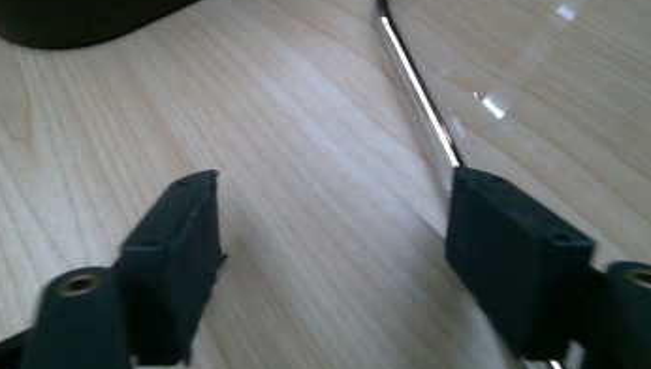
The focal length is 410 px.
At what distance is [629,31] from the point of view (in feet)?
0.50

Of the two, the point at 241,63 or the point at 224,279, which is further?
the point at 241,63

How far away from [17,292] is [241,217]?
2.31 inches

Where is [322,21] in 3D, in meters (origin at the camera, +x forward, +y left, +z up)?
(0.150, 0.001, 0.061)

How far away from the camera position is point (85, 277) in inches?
2.33

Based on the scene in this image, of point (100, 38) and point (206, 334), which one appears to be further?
point (100, 38)

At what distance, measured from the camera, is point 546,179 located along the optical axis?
121mm

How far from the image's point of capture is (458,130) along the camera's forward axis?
5.03 inches

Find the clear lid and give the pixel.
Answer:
(412, 55)

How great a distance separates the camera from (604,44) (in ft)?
0.49

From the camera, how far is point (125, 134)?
12.2 centimetres

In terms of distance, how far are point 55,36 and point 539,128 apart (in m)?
0.16

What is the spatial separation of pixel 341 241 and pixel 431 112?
0.169 feet

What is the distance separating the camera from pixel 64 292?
5.6cm

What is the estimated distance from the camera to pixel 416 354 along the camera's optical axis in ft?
0.32

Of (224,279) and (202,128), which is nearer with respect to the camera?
(224,279)

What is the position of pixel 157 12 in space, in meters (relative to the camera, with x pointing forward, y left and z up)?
(0.144, 0.062, 0.064)

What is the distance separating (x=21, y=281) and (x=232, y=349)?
5.7cm
